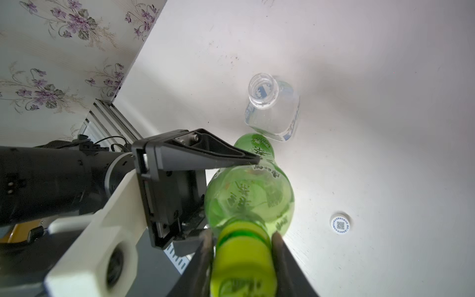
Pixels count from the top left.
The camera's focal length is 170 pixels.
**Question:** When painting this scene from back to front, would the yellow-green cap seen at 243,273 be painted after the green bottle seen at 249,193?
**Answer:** yes

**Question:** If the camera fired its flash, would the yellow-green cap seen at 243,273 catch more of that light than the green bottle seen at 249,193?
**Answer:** yes

